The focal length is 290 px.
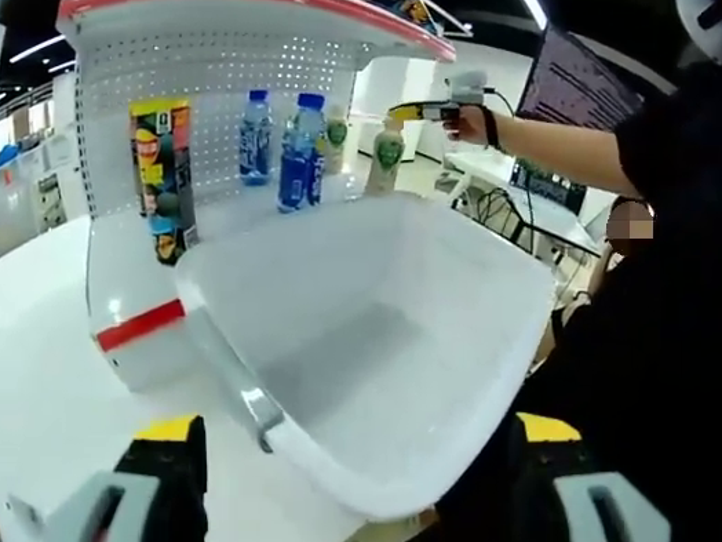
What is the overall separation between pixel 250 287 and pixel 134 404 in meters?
0.277

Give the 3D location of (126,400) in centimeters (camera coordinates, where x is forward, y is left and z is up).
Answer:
(30.2, 36.2, -19.6)

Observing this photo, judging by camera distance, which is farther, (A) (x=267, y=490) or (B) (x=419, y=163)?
(B) (x=419, y=163)

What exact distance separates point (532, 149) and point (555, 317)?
95.5 centimetres

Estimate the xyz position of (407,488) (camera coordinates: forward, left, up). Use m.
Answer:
(0.126, -0.026, -0.120)

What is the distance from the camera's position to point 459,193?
2.344 m

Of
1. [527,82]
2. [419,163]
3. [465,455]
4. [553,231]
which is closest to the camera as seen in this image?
[465,455]

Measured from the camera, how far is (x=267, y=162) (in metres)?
0.565

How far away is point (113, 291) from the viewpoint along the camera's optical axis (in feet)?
0.878

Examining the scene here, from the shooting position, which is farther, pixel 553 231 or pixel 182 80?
pixel 553 231

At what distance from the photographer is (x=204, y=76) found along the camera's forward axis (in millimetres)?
431

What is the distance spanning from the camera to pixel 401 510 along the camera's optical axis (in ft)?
0.373

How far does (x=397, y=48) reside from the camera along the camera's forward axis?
1.800 feet

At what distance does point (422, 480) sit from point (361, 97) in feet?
16.325

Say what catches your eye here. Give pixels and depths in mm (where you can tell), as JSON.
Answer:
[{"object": "white shopping basket", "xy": [459, 291], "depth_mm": 484}, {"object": "shelf", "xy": [239, 24]}, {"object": "big white counter", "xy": [11, 339]}]

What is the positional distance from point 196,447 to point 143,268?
34.0 centimetres

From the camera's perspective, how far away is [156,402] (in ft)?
1.054

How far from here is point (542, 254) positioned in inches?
92.89
